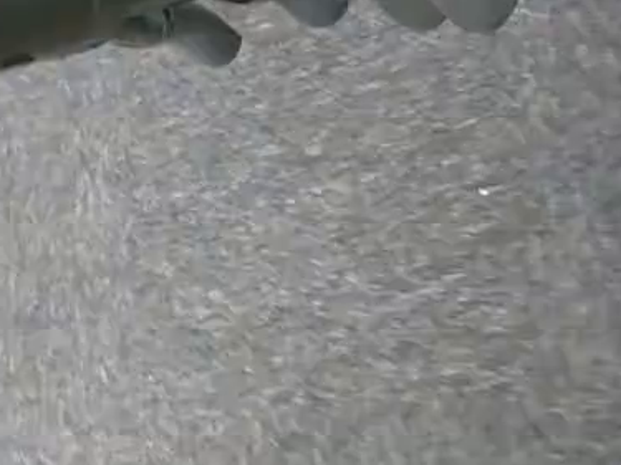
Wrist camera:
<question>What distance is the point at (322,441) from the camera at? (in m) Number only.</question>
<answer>0.811</answer>
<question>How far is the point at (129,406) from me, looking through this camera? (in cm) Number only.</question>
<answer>94.1</answer>
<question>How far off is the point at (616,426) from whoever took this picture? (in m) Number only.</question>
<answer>0.676</answer>
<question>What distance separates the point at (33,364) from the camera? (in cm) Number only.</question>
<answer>103.3</answer>
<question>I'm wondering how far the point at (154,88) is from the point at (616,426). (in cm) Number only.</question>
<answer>77.1</answer>
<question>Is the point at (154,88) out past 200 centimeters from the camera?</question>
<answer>no</answer>
